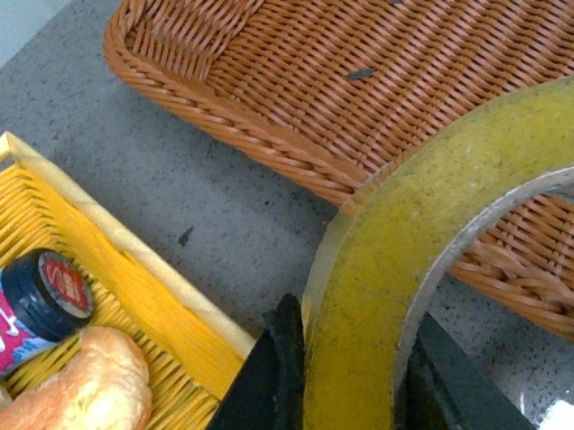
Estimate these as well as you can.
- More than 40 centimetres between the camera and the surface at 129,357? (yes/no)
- No
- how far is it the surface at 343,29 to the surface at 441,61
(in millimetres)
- 63 millimetres
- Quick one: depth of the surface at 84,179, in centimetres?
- 33.2 centimetres
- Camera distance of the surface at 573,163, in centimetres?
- 8.1 centimetres
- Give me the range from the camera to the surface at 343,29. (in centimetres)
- 31.8 centimetres
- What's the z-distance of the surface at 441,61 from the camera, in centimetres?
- 29.6 centimetres
